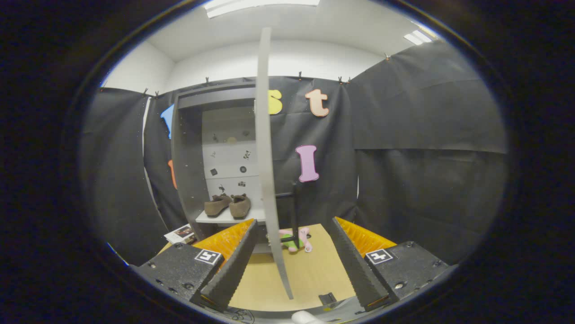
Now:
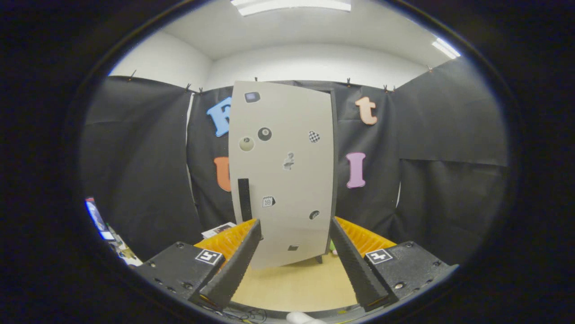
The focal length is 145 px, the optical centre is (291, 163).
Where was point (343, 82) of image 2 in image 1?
[294, 75]
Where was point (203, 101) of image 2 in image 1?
[158, 104]
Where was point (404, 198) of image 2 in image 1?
[363, 190]
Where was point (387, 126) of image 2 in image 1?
[341, 117]
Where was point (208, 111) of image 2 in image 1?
[162, 114]
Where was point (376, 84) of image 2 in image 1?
[329, 76]
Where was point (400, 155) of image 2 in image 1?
[355, 147]
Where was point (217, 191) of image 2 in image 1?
[174, 193]
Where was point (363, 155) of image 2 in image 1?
[313, 147]
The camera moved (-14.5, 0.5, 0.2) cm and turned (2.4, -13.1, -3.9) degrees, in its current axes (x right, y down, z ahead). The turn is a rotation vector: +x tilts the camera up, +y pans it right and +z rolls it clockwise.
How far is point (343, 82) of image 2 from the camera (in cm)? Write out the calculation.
Match in image 1: (294, 75)
Lens distortion: too large to triangulate
Estimated depth ≈ 104.6 cm
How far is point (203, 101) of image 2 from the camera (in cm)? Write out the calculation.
Match in image 1: (158, 104)
Lens distortion: too large to triangulate
Estimated depth ≈ 105.5 cm
